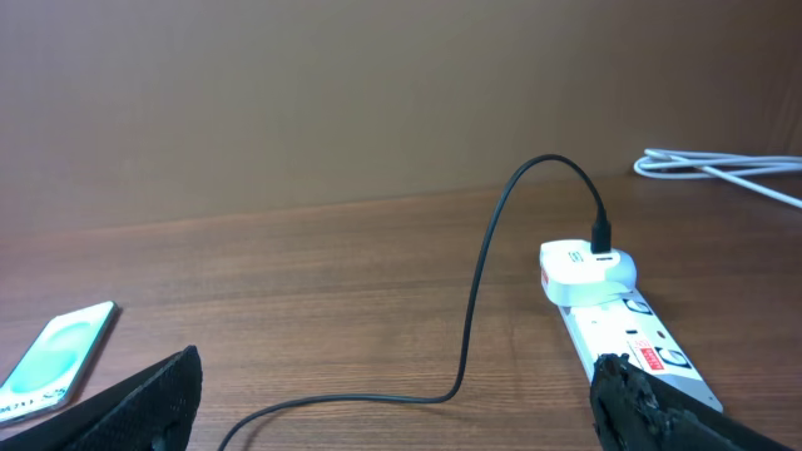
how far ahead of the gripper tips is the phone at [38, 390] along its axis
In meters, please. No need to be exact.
0.18 m

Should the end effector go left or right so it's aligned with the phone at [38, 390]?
left

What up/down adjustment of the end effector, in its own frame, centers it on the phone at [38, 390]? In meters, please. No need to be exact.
down 0.21 m

